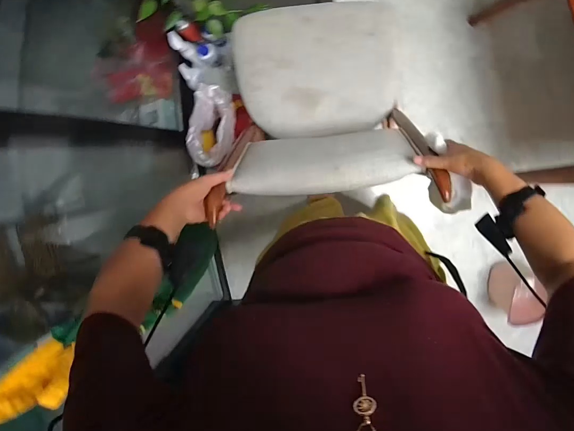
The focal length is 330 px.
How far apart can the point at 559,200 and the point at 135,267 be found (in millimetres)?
1799

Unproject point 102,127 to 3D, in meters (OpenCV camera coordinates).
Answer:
(-0.652, -0.290, 0.979)

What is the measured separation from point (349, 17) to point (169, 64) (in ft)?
2.601

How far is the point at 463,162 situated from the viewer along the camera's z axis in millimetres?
448

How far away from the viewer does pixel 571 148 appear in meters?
1.090

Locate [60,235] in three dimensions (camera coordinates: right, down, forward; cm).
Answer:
(-113.4, 11.4, 134.2)

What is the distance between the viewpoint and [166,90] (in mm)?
1275

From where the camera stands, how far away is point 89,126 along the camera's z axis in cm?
96.7

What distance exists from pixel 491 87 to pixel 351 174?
3.473 feet

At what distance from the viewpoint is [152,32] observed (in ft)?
3.613

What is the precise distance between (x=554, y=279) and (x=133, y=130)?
1.197 meters

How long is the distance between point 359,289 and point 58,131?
4.152 ft

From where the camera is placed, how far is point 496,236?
400mm

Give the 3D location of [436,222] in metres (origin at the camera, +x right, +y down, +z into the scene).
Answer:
(0.623, 0.035, 1.266)

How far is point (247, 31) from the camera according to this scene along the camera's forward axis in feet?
2.757

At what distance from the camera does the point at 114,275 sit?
344 mm

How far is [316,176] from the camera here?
582 mm
